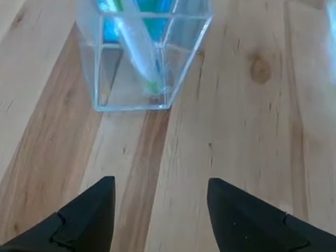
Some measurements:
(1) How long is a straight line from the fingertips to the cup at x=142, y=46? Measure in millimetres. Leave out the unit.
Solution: 95
